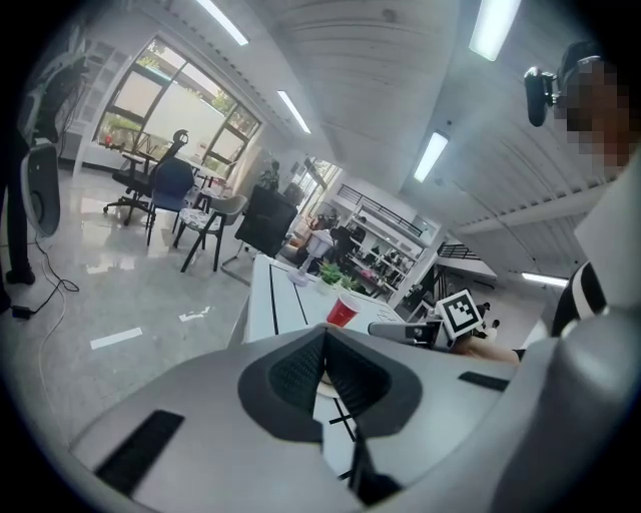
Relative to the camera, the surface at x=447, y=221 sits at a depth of 316.3 centimeters.
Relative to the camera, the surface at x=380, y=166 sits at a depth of 305.9 centimeters.
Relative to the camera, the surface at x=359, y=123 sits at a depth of 214.3 centimeters.
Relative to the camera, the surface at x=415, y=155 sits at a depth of 206.7 centimeters.
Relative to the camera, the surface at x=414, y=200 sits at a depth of 344.6 centimeters.
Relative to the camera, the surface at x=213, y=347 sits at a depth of 77.5 centimeters.
